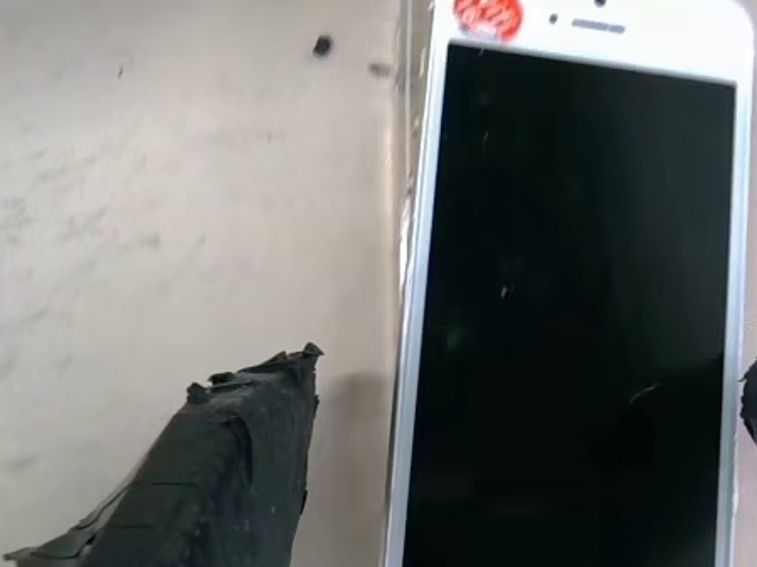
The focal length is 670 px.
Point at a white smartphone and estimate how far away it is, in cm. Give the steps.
Position in the image: (574, 332)
Edge pixels: (400, 324), (741, 341)
Size in pixels = √((741 − 400)² + (341 − 324)²) = 341 px
True size ≈ 5.5 cm
Depth = focal length × true size / size in pixels = 670 × 5.5 / 341 = 10.8 cm
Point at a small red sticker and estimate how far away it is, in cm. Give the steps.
Position in the image: (485, 9)
Edge pixels: (455, 1), (524, 16)
Size in pixels = √((524 − 455)² + (16 − 1)²) = 71 px
True size ≈ 1.1 cm
Depth = focal length × true size / size in pixels = 670 × 1.1 / 71 = 10.4 cm
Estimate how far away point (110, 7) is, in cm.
11.1
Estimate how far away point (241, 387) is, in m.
0.08
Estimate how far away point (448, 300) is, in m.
0.10
